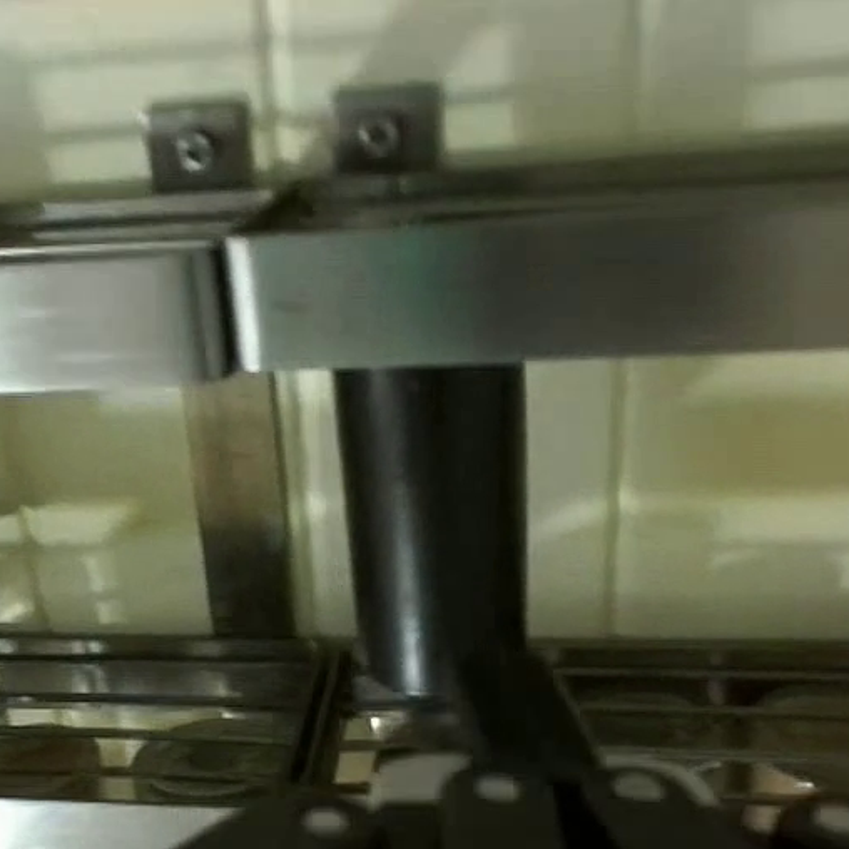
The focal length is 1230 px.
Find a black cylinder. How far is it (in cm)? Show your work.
Pixel: (433, 420)
Edges: (428, 369), (439, 693)
Apparent size = √((439 − 428)² + (693 − 369)²) = 324 px
Physical size ≈ 6.7 cm
Depth = focal length × physical size ÷ apparent size = 1230 × 6.7 ÷ 324 = 25.4 cm
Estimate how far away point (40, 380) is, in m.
0.240
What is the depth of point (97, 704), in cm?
34.0
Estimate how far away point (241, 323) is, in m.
0.229
